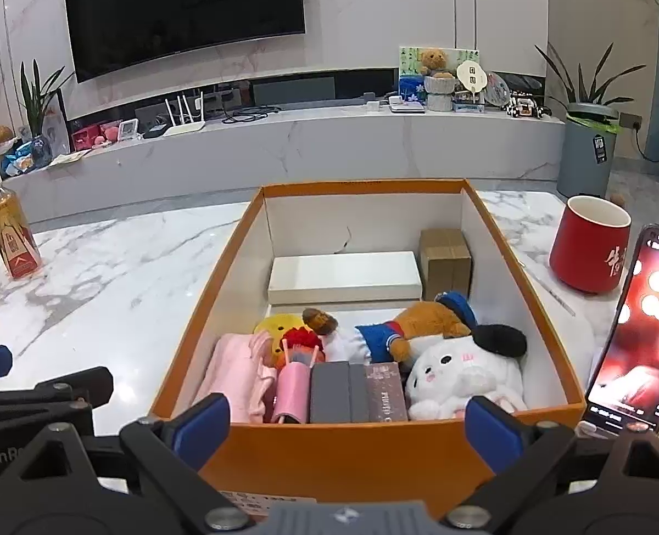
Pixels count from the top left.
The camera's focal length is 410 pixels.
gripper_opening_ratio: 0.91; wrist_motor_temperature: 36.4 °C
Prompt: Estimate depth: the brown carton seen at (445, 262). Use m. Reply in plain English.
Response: Roughly 0.43 m from the viewpoint.

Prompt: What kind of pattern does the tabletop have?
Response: It has a white marble pattern with grey veins.

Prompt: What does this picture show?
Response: An open orange-brown box with a white interior, holding plush toys and small items, sits on a marble-patterned surface in front of your gripper.

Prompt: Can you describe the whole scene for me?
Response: An open box of soft toys, small boxes and pink items sits on a white marble-patterned table, with a red mug and a lit phone to its right. Behind it, a long ledge holds a white router, plants and assorted ornaments beneath a wall-mounted screen. Parts of your black gripper with blue pads are visible at the bottom.

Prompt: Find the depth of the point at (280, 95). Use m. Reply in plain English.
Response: I'd estimate 2.10 m.

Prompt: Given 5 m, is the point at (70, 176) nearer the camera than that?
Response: yep

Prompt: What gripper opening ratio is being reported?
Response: It is 0.91.

